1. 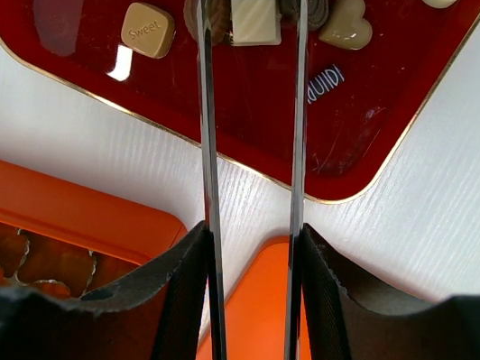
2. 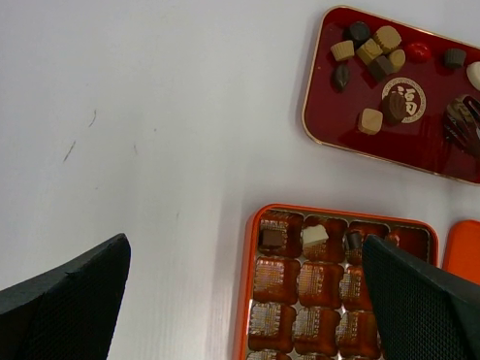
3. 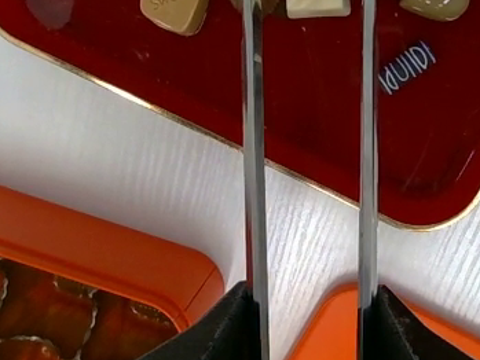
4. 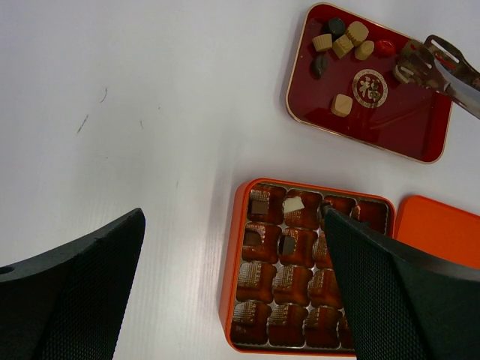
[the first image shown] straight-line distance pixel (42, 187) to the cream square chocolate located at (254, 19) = 7 in.
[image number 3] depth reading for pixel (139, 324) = 11 in.
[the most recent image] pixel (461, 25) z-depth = 17 in.
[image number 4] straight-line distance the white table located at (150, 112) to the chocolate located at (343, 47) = 11 in.
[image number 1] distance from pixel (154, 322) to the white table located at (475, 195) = 9 in.
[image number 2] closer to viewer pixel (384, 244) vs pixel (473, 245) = Pixel (384, 244).
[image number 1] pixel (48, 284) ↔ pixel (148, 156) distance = 4 in.
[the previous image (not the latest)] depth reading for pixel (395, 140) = 10 in.
